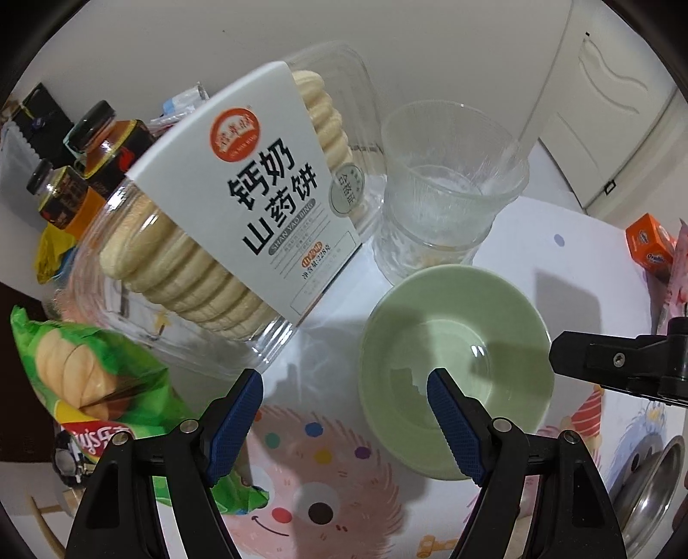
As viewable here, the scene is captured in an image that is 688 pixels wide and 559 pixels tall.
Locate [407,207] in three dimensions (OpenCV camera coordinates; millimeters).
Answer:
(29, -45, 118)

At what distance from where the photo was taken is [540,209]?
8.32 inches

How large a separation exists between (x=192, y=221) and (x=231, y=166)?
2.8 centimetres

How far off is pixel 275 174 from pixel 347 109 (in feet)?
2.480

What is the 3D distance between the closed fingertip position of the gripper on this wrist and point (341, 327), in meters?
0.064

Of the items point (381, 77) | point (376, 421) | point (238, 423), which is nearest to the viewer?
point (238, 423)

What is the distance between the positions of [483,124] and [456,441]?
0.487 feet

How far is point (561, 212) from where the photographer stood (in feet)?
0.685

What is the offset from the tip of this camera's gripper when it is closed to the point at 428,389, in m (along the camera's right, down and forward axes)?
(0.038, 0.005, -0.020)

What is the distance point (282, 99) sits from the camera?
0.092 m

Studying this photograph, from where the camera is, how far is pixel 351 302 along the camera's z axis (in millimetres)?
198

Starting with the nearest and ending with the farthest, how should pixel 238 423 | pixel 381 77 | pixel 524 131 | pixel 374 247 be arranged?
1. pixel 238 423
2. pixel 374 247
3. pixel 381 77
4. pixel 524 131

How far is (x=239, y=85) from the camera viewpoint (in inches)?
2.99

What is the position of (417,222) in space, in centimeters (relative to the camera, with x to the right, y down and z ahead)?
(3.5, -3.9, 12.4)

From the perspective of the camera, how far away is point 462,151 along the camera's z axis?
0.119 meters

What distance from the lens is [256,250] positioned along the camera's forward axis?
12.7cm

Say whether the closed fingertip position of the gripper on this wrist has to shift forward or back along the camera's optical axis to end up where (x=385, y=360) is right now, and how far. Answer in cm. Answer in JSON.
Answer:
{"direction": "forward", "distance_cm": 3.8}

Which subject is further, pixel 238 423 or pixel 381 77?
pixel 381 77

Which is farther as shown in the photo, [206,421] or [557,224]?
[557,224]

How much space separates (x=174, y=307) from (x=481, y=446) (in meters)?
0.154

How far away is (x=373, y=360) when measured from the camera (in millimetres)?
141

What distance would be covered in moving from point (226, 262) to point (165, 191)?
0.047m

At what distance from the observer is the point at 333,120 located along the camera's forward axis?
131 millimetres

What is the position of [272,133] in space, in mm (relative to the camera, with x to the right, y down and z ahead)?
(-33, -77, 100)

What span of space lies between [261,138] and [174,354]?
0.627 feet

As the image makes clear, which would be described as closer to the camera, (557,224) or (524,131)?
(557,224)

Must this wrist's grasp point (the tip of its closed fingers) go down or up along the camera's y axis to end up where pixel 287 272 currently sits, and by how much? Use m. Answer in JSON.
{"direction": "up", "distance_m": 0.052}
